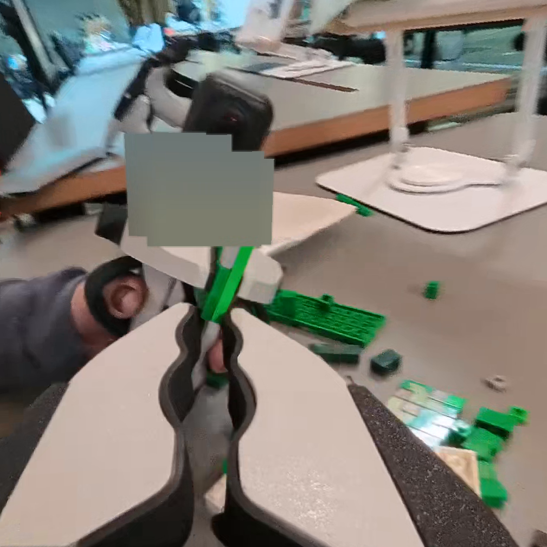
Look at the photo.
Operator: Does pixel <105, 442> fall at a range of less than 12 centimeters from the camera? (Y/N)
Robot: Y
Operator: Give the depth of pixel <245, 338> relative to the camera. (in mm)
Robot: around 108 millimeters
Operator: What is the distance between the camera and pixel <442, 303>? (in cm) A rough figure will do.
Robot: around 33 centimeters
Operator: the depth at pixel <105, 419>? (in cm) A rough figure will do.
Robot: around 8 centimeters
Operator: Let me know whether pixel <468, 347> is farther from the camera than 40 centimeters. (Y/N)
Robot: N
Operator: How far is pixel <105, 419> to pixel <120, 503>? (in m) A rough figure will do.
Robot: around 0.02 meters
